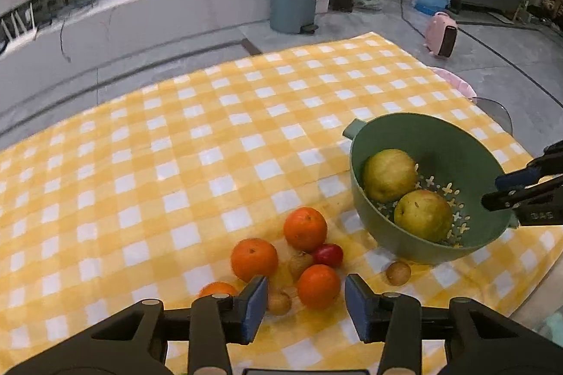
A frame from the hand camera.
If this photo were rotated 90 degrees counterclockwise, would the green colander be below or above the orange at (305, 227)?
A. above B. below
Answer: A
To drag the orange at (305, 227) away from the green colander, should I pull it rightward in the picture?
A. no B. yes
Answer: A
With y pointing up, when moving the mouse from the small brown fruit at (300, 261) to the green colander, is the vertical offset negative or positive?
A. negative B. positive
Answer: B
